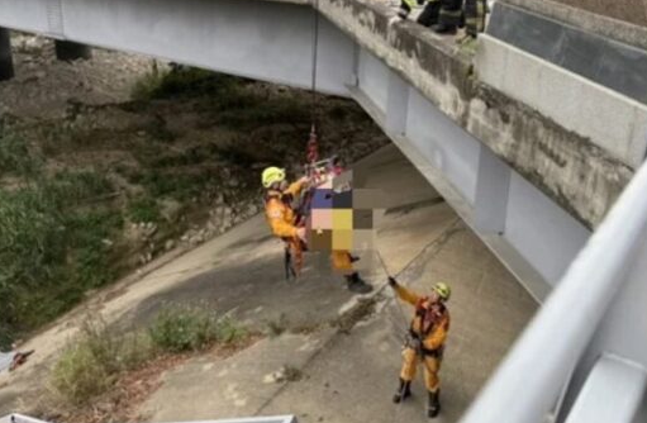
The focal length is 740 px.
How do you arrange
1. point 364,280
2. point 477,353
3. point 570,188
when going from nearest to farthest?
point 570,188 → point 477,353 → point 364,280

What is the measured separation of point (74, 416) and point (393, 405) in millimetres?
3579

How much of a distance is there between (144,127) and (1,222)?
20.4 ft

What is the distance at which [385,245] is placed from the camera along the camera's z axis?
10.6 meters

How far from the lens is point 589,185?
3.92 metres

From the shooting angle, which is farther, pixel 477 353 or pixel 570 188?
pixel 477 353

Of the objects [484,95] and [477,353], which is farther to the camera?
[477,353]

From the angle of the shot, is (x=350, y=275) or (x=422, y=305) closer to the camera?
(x=422, y=305)

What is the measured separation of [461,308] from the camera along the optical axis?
8.64 metres

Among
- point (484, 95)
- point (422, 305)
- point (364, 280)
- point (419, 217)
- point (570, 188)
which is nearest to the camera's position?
point (570, 188)

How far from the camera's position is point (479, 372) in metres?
7.48

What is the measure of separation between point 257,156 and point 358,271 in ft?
25.7

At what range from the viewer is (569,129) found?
4.17 m

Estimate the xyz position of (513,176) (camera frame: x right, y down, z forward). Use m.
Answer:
(1.32, -0.25, 5.23)

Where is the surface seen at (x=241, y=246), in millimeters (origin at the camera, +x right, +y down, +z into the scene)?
(-1493, 628, 13332)

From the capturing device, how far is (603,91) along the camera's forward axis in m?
3.90

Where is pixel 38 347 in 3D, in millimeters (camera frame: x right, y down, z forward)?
(-4368, 2089, 11171)

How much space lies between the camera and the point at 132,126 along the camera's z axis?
19068mm

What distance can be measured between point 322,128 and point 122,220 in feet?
21.1

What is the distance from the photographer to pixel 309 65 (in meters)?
10.6

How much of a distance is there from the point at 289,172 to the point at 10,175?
6.20m

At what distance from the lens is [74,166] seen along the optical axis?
16.5 meters

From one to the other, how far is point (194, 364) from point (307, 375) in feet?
5.00
